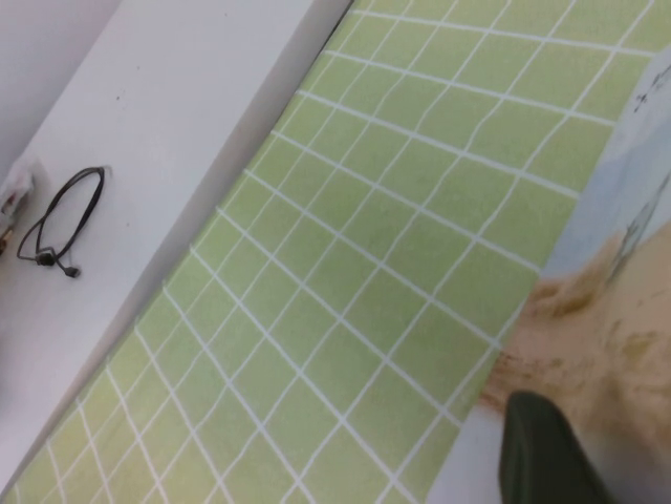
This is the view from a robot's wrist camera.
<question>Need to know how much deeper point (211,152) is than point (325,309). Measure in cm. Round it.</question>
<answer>23 cm.</answer>
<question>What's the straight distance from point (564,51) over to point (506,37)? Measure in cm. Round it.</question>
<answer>That's roughly 5 cm.</answer>
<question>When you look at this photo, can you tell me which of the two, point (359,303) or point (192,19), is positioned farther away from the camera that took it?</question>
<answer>It would be point (192,19).</answer>
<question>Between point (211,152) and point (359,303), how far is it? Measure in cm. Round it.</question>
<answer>The distance is about 31 cm.</answer>
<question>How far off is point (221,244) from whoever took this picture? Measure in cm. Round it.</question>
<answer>51 cm.</answer>
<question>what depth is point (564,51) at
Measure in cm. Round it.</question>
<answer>36 cm from the camera.</answer>
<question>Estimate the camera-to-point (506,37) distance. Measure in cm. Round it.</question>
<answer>40 cm from the camera.</answer>
